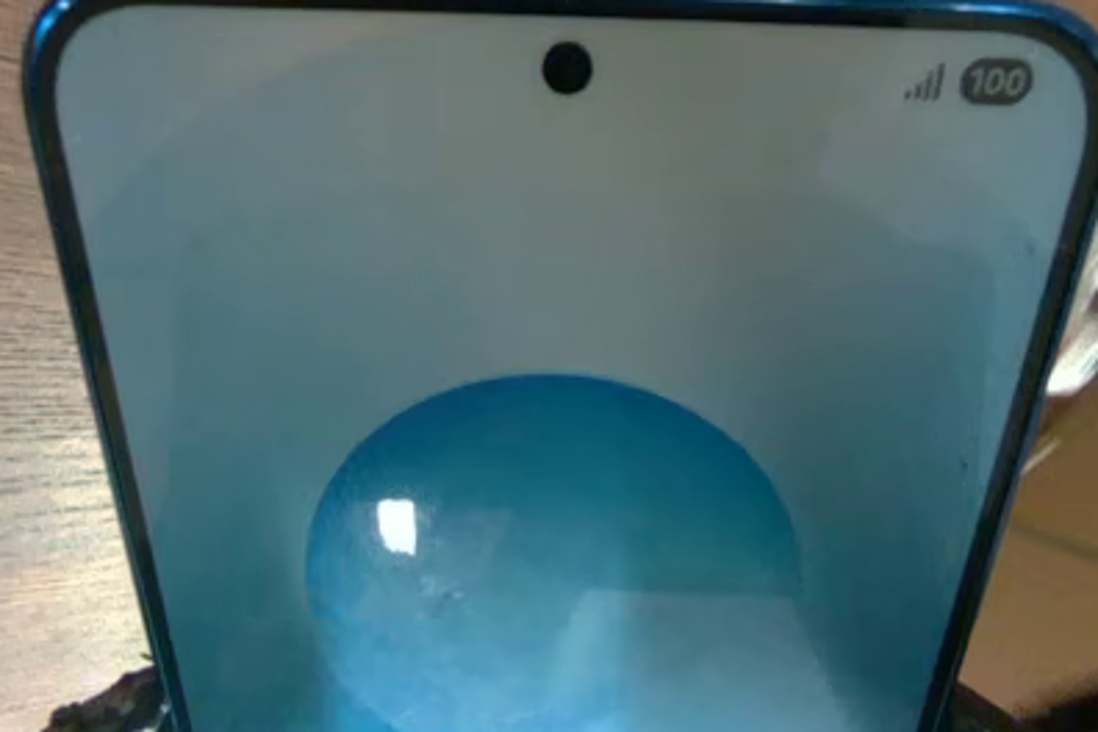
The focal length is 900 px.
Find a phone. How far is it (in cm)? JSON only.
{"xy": [572, 270], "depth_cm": 6.1}
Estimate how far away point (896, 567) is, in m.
0.076
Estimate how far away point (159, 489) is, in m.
0.071
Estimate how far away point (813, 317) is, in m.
0.064
